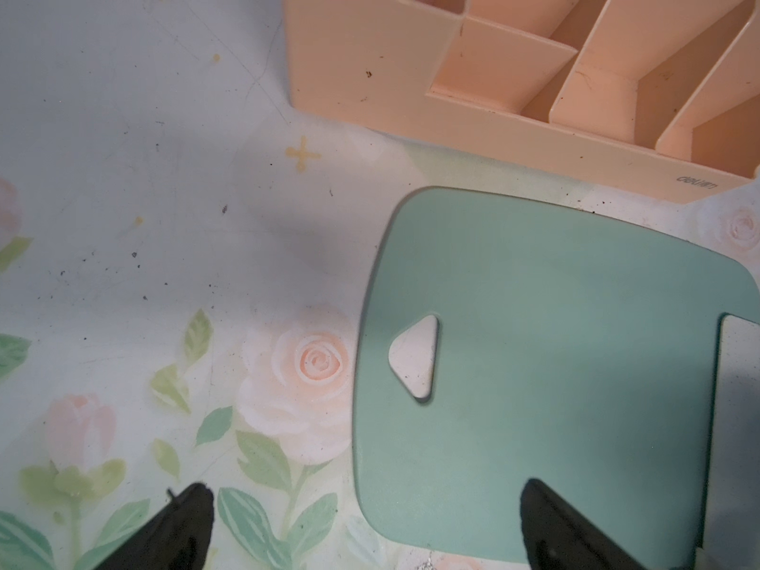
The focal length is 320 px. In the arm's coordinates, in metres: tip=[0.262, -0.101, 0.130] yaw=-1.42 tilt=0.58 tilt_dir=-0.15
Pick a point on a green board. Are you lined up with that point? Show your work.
Green board: at (579, 305)
Going straight down, the gripper lands at: (335, 386)
Error right in the picture ≈ 0.189 m
Error up in the picture ≈ 0.051 m
Picture right, in the arm's axes = (cos(yaw), sin(yaw)) = (cos(-1.42), sin(-1.42)) = (0.150, -0.989)
Picture up, in the arm's axes = (-sin(yaw), cos(yaw)) = (0.989, 0.150)
Move = error right · picture right + error up · picture up = 0.189 · (0.150, -0.989) + 0.051 · (0.989, 0.150) = (0.079, -0.179) m
Target = tip + move = (0.262, -0.101) + (0.079, -0.179) = (0.341, -0.280) m
Length of the move = √(0.079² + (-0.179)²) = 0.196 m
Lined up (within 0.02 m)? 0.196 ≥ 0.02, so no
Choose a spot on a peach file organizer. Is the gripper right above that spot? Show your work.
Peach file organizer: at (652, 98)
Going straight down, the gripper lands at: (335, 386)
Error right in the picture ≈ 0.215 m
Error up in the picture ≈ 0.185 m
Picture right, in the arm's axes = (cos(yaw), sin(yaw)) = (cos(-1.42), sin(-1.42)) = (0.150, -0.989)
Picture up, in the arm's axes = (-sin(yaw), cos(yaw)) = (0.989, 0.150)
Move = error right · picture right + error up · picture up = 0.215 · (0.150, -0.989) + 0.185 · (0.989, 0.150) = (0.215, -0.185) m
Target = tip + move = (0.262, -0.101) + (0.215, -0.185) = (0.477, -0.286) m
Length of the move = √(0.215² + (-0.185)²) = 0.284 m
Lined up (within 0.02 m)? 0.284 ≥ 0.02, so no
